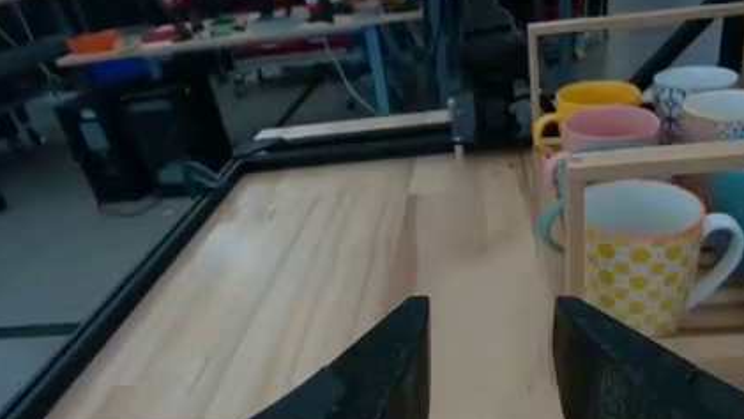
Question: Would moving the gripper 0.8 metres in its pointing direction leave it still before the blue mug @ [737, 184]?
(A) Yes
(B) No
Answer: B

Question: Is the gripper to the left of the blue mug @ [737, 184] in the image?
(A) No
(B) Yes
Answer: B

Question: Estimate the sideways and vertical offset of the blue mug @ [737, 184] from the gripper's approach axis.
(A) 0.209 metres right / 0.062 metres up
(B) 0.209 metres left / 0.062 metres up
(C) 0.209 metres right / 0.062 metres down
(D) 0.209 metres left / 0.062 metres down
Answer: C

